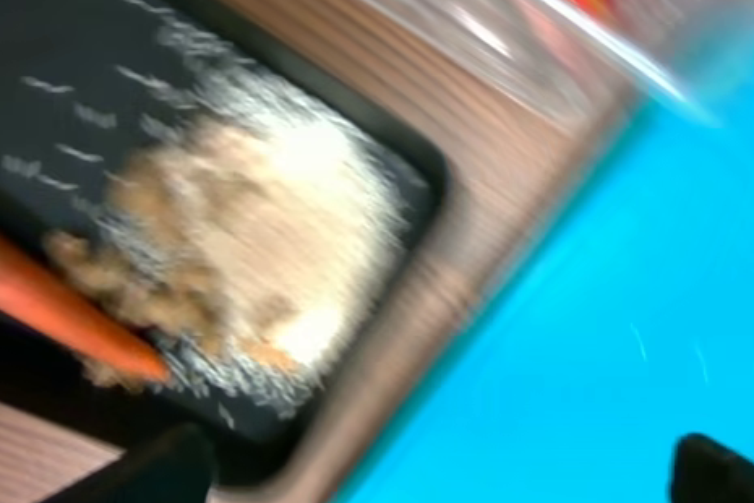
State the lateral offset of the black tray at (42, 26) with respect to the gripper tips. I need it in cm. Left 16.7 centimetres
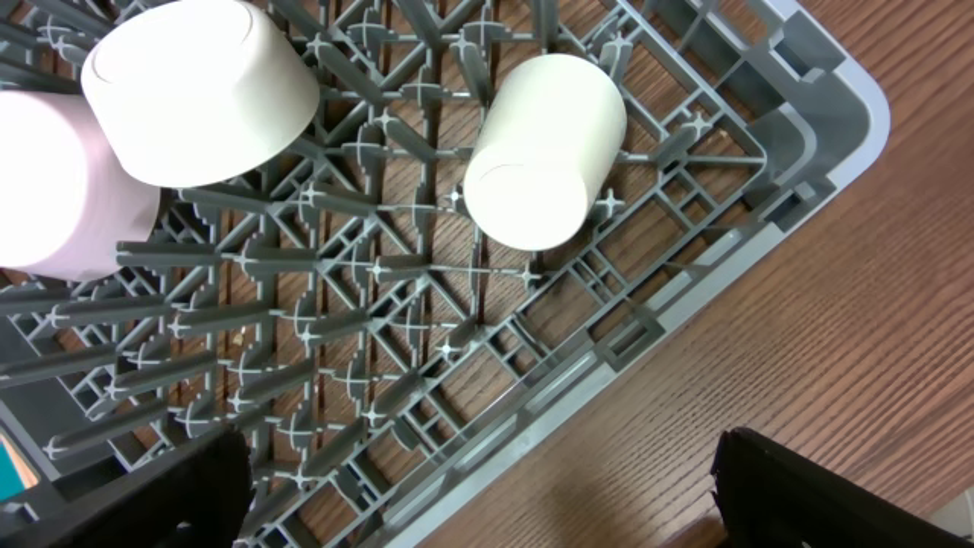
State the lateral offset of the cup at (553, 131) with respect to the gripper tips. I need it in cm. Right 2.9 centimetres
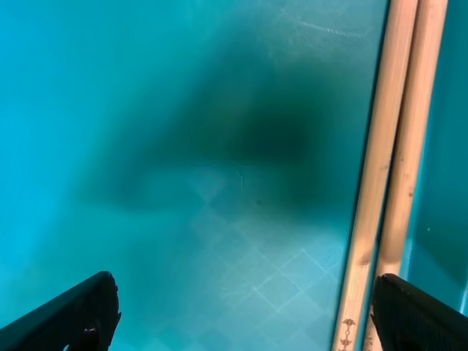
State the lateral offset of the teal serving tray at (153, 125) with respect to the gripper tips. I need it in cm. Left 3.3 centimetres
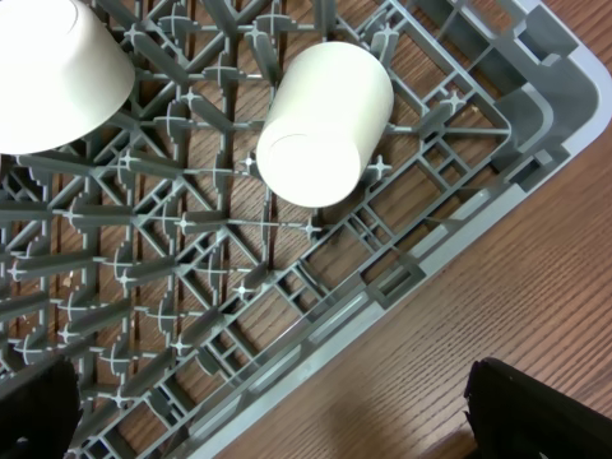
State the lateral offset of the grey rack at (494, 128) with respect to the gripper tips. I need it in cm. Right 15.8 centimetres
